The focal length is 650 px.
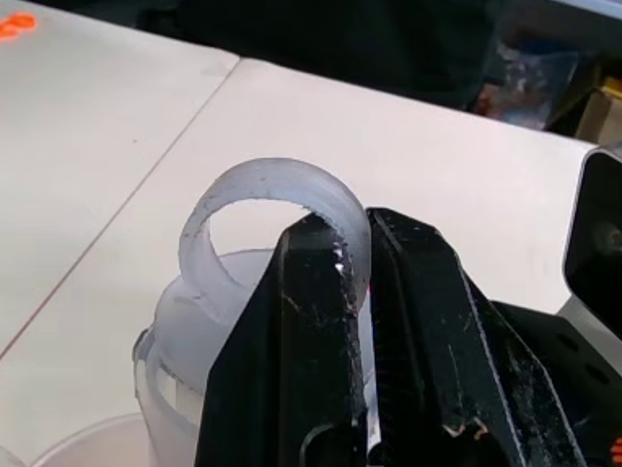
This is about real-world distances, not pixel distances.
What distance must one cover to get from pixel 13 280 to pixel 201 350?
300 millimetres

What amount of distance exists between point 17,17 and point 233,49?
9.17 inches

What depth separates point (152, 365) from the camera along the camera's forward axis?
0.11 meters

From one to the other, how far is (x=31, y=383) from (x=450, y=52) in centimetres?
58.3

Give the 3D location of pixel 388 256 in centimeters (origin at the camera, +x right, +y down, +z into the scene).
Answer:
(1.0, 0.3, 8.4)

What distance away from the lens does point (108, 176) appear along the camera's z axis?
458 millimetres

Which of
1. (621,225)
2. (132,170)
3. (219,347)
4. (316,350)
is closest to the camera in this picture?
(316,350)

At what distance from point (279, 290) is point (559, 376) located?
0.10m

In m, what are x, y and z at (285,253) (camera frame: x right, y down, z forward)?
(-0.003, 0.002, 0.080)

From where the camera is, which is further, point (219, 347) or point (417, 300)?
point (219, 347)

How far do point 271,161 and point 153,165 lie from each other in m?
0.40

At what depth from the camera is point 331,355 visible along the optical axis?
0.07 meters

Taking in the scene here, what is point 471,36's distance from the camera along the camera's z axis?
2.365 ft

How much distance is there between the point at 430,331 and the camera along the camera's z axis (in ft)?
0.23

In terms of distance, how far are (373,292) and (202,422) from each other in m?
0.03

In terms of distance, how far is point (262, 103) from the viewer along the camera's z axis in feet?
1.99

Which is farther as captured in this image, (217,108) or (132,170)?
(217,108)

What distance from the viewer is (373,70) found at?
726 millimetres

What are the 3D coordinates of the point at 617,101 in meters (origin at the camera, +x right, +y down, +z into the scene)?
(0.690, -0.298, 1.444)

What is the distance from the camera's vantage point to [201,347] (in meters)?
0.10

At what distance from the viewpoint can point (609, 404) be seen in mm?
140

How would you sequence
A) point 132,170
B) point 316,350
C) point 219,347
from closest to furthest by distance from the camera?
point 316,350
point 219,347
point 132,170
